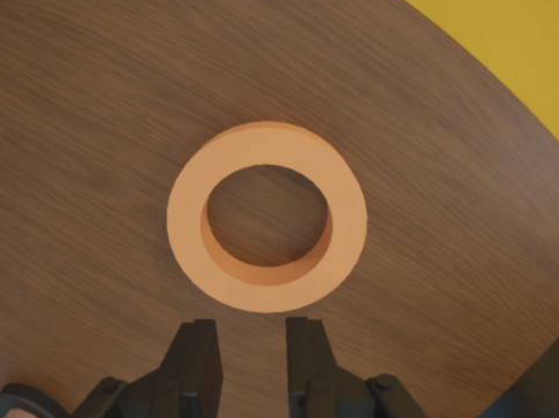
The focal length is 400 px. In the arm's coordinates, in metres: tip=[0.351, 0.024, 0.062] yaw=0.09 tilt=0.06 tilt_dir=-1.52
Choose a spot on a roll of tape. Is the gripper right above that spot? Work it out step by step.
Roll of tape: at (257, 280)
Where the gripper would land: (264, 200)
Offset right in the picture: about -0.006 m
Offset up in the picture: about -0.047 m
Picture right, in the arm's axes = (cos(yaw), sin(yaw)) = (cos(0.09), sin(0.09)) = (0.996, 0.090)
Picture up, in the arm's axes = (-sin(yaw), cos(yaw)) = (-0.090, 0.996)
Move = offset right * picture right + offset up * picture up = -0.006 * (0.996, 0.090) + (-0.047) * (-0.090, 0.996) = (-0.002, -0.047) m
Target = tip + move = (0.351, 0.024) + (-0.002, -0.047) = (0.349, -0.023) m
Distance to move = sqrt((-0.002)^2 + (-0.047)^2) = 0.047 m
Lined up (within 0.02 m)? 0.047 >= 0.02, so no
